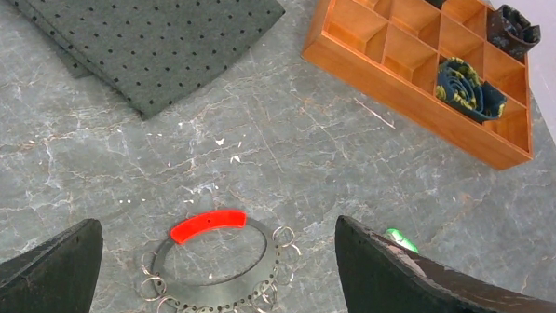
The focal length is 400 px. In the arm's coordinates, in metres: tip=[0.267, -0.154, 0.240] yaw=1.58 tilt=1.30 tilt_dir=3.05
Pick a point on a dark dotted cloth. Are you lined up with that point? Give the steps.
Dark dotted cloth: pixel (151, 17)
Where the gripper would land if lowered straight down: (127, 297)
Gap right in the picture ≈ -0.004 m
Gap up in the picture ≈ 0.284 m
Picture right, in the arm's axes = (cos(yaw), sin(yaw)) = (cos(1.58), sin(1.58)) = (-0.009, 1.000)
Picture up, in the arm's axes = (-sin(yaw), cos(yaw)) = (-1.000, -0.009)
Move = gap right * picture right + gap up * picture up = -0.004 * (-0.009, 1.000) + 0.284 * (-1.000, -0.009) = (-0.284, -0.007) m
Target = tip + move = (0.267, -0.154) + (-0.284, -0.007) = (-0.017, -0.161) m
Length of the move = sqrt((-0.284)^2 + (-0.007)^2) = 0.284 m
Lined up (within 0.02 m)? 0.284 >= 0.02, so no
